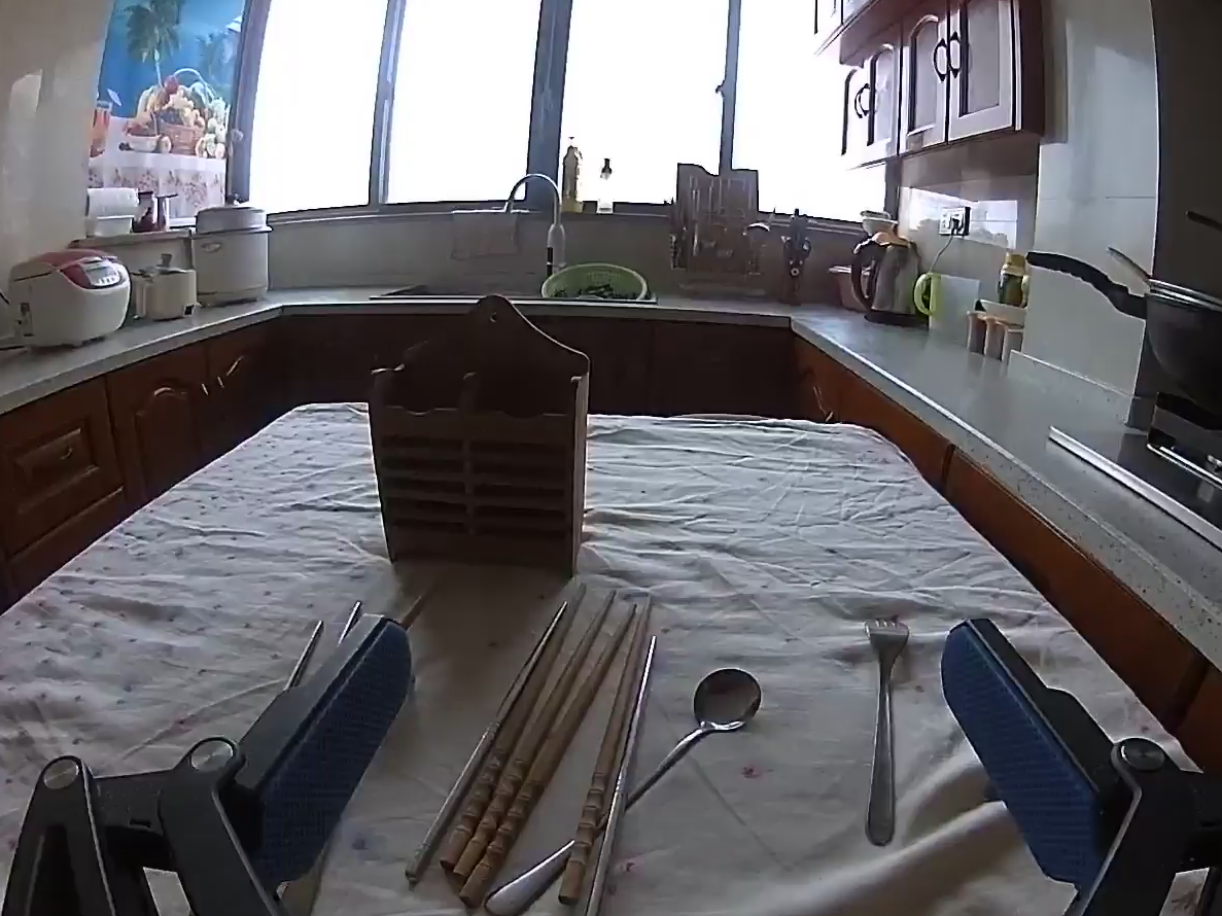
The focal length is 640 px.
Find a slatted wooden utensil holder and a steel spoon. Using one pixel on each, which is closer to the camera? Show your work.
Slatted wooden utensil holder: at (481, 414), depth: about 39.7 cm
Steel spoon: at (726, 698), depth: about 30.2 cm
Compare the depths: 30.2 < 39.7
Answer: steel spoon
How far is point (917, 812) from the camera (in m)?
0.23
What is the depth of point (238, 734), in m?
0.24
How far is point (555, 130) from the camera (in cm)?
209.7
